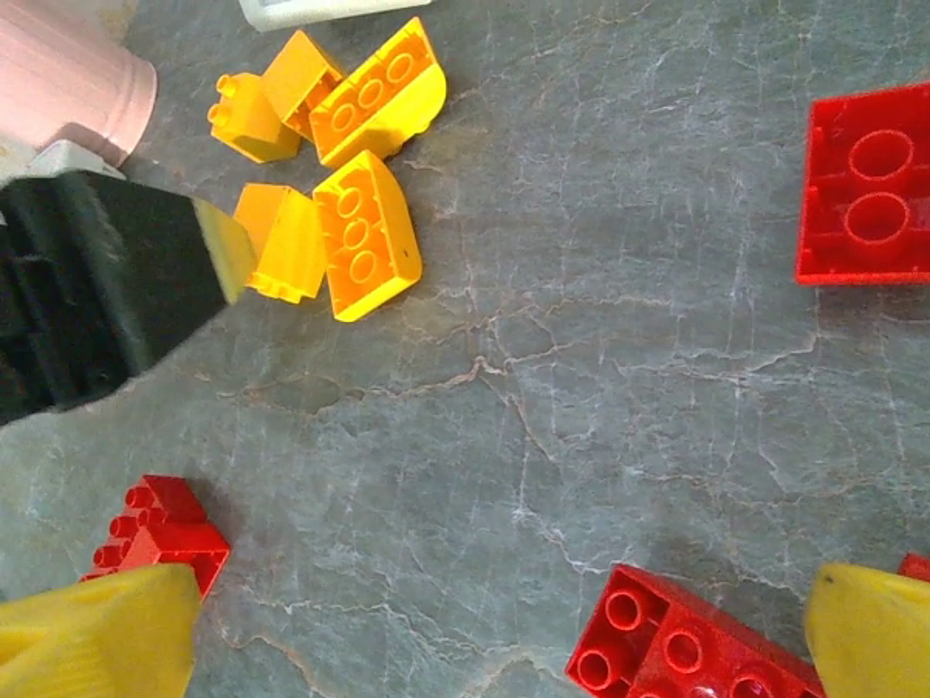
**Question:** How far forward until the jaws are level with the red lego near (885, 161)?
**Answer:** 82 millimetres

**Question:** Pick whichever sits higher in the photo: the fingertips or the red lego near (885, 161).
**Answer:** the red lego near (885, 161)

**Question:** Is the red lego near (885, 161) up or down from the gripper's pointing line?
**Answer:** up

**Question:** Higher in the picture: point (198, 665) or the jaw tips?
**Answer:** the jaw tips

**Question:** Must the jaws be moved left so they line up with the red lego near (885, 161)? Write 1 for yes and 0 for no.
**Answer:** 0

